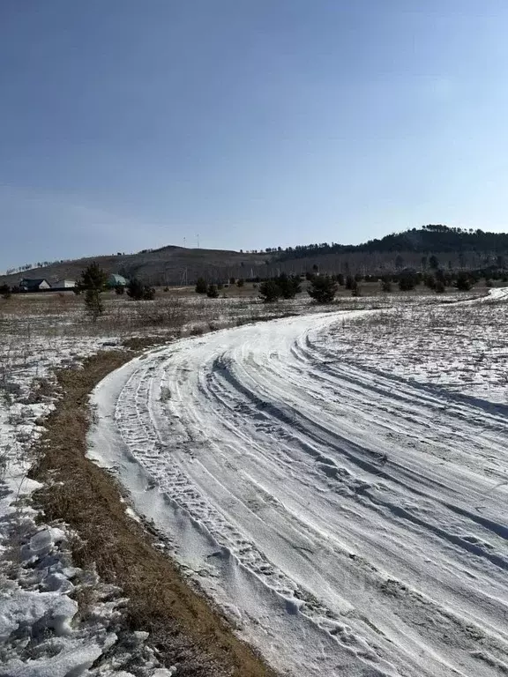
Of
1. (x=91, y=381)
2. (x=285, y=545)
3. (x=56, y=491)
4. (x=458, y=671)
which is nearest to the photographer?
(x=458, y=671)

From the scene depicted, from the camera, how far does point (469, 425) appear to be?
6.88m

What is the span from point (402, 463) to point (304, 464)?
1.24 metres

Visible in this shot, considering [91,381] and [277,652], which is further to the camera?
[91,381]

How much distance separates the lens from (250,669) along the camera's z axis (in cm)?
290

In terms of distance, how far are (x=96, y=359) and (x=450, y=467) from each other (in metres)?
11.5

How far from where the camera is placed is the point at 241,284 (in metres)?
79.3

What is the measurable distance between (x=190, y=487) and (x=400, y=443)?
2.96 metres

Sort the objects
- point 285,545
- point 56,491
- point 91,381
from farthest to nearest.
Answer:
1. point 91,381
2. point 56,491
3. point 285,545

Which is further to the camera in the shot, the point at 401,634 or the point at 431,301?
the point at 431,301

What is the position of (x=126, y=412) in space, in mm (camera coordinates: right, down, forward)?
(-2414, 1412, 8727)

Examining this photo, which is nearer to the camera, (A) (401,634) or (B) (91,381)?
(A) (401,634)

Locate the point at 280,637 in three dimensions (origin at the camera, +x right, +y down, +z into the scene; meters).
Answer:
(0.18, 2.09, 3.21)

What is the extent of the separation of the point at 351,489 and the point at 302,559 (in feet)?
4.77

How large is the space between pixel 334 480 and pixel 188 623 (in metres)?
2.77

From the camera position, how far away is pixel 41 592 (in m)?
3.50

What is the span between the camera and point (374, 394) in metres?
8.82

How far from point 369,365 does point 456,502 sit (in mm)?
6507

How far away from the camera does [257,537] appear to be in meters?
4.43

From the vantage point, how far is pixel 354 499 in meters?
5.11

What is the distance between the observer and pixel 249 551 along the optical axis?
13.8 ft

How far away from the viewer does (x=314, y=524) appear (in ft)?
15.3

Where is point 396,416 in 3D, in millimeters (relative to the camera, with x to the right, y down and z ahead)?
(2334, 1279, 7547)
